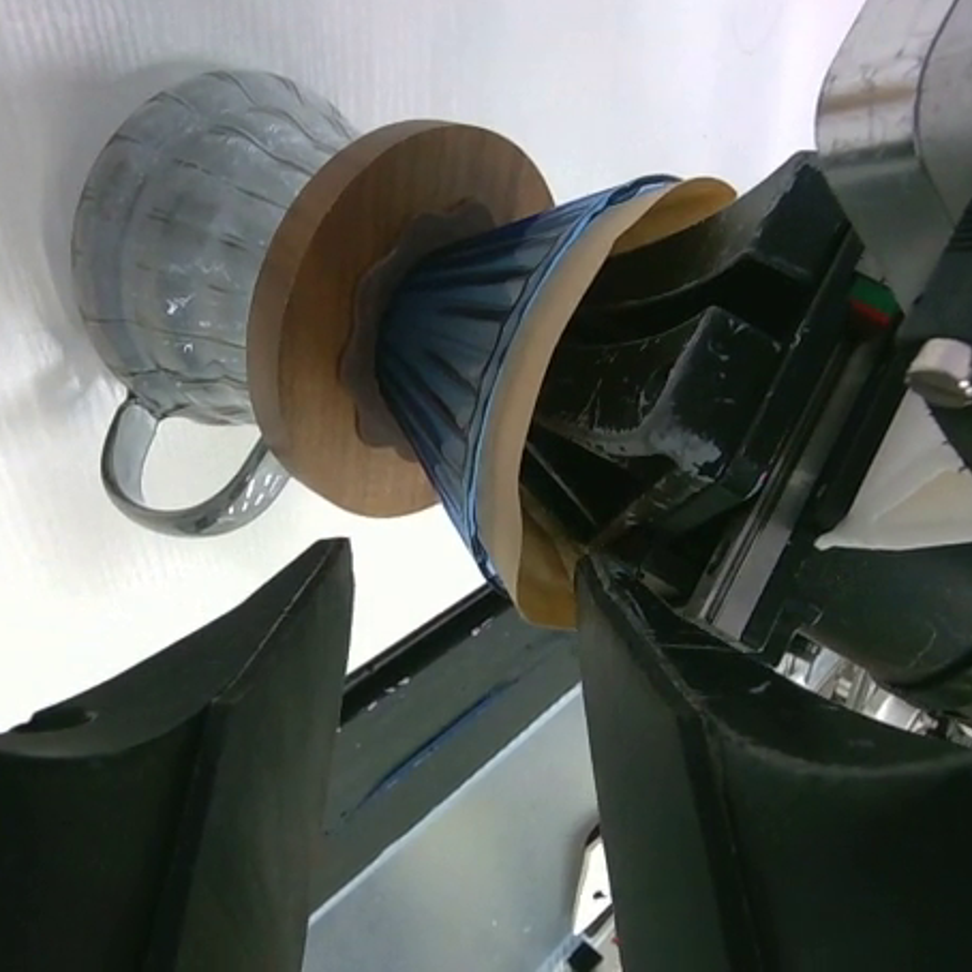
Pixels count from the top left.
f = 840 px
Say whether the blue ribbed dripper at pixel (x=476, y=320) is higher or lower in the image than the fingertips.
higher
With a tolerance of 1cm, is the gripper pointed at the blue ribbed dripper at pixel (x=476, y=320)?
no
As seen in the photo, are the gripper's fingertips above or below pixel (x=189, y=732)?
above
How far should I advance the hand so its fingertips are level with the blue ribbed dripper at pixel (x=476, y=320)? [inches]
1.6in
